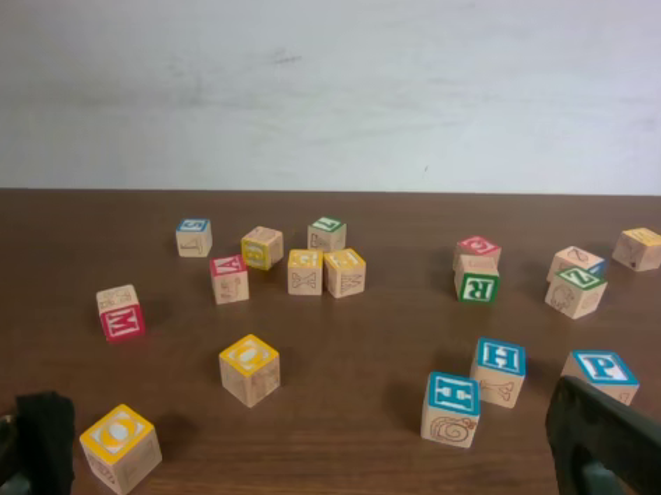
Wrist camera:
Can the hand, opened 0.045 m, get around the cube at pixel column 450, row 417?
Yes
Could you tell me the width of the block at pixel column 120, row 445?
0.041 m
